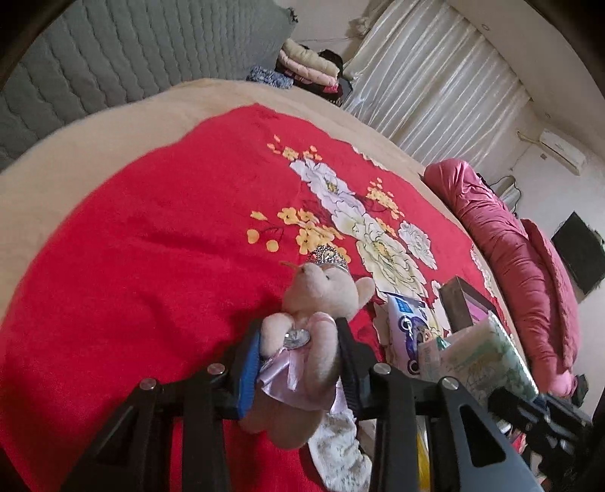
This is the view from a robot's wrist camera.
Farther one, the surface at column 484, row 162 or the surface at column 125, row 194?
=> the surface at column 484, row 162
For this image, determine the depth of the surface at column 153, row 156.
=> 0.197 m
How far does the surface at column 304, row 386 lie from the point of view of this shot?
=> 0.090 m
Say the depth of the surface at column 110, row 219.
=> 0.134 m
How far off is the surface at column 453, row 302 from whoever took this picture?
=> 0.309 m
